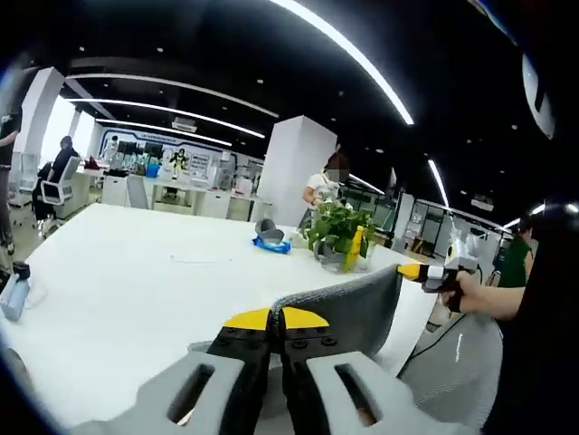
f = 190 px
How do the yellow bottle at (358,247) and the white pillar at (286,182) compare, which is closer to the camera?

yellow bottle

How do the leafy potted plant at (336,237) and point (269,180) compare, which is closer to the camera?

leafy potted plant at (336,237)

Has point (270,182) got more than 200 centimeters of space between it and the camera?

yes

